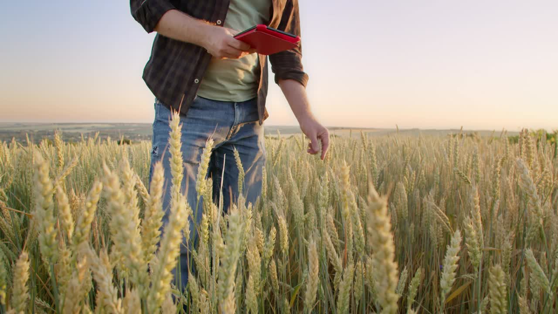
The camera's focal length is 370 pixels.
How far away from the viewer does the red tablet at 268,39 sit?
Roughly 119.8 centimeters from the viewpoint.
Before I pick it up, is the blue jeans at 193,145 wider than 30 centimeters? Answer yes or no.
yes
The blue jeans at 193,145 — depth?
The depth is 134.8 centimeters.
